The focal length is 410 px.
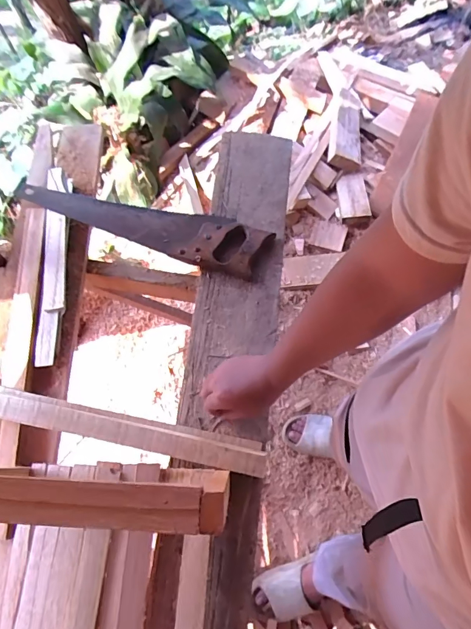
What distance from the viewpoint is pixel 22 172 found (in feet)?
6.98

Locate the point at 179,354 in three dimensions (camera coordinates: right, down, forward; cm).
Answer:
(-16.9, 12.0, 123.2)

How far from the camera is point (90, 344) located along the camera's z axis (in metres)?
1.24

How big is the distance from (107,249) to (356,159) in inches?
38.34

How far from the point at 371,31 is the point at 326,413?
2.07 meters

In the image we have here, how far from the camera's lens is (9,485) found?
0.39 m

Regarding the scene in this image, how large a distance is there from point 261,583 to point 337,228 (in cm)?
111.7

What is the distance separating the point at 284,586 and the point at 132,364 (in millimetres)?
716

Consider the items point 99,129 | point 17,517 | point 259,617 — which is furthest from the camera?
point 259,617

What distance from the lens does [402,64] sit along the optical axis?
1.95 metres

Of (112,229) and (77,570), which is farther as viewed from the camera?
(112,229)

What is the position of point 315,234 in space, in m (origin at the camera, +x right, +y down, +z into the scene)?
(0.285, -0.284, 1.451)

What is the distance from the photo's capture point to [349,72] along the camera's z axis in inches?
71.83

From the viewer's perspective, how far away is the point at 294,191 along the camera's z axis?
1472 millimetres

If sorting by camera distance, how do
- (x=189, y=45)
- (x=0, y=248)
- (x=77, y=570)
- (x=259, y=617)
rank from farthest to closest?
(x=189, y=45), (x=259, y=617), (x=0, y=248), (x=77, y=570)

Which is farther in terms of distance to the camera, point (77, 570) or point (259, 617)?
point (259, 617)

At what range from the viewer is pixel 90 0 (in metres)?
1.53

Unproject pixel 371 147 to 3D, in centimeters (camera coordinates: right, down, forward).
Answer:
(52.6, -64.5, 158.1)

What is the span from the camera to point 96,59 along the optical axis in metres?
1.36

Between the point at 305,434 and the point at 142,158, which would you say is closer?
the point at 305,434

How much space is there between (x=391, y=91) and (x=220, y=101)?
2.487 ft

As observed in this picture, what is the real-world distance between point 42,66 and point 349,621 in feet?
6.83

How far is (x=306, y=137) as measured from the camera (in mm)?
1601
